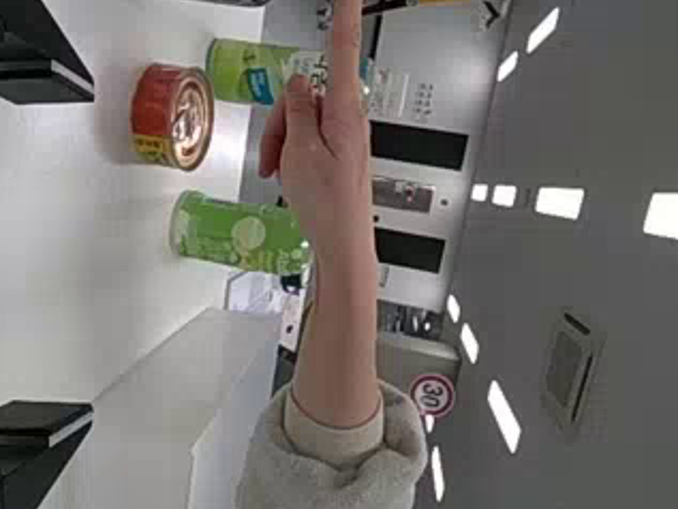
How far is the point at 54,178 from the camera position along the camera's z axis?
0.24 m

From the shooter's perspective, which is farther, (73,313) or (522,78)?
(522,78)

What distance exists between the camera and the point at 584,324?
3.74 meters

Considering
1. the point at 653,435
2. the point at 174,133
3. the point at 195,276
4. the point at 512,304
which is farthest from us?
the point at 512,304

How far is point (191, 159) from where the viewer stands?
0.34 meters

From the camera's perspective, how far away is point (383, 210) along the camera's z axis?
31.075ft

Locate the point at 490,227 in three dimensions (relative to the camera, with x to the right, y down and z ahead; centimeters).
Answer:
(231.7, -41.2, 727.4)

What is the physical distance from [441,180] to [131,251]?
30.300ft

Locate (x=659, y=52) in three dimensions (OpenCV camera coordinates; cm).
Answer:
(234.0, -148.3, 351.5)

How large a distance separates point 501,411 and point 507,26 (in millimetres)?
6879

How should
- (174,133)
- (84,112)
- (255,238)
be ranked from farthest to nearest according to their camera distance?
1. (255,238)
2. (174,133)
3. (84,112)

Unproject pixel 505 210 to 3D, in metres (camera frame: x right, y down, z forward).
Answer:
(2.298, -0.610, 6.570)

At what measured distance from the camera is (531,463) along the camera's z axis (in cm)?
418.1

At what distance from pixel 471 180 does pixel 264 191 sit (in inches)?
246.90

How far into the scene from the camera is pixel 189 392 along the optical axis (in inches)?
13.61

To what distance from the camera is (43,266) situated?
24.4 centimetres

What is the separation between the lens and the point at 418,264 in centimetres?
955.0

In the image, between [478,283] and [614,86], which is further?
[478,283]

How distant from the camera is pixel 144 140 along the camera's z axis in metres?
0.30

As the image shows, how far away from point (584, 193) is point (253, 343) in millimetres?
4448

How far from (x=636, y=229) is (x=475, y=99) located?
242.63 inches

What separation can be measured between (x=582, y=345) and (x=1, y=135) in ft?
13.36

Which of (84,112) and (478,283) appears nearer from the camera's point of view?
(84,112)
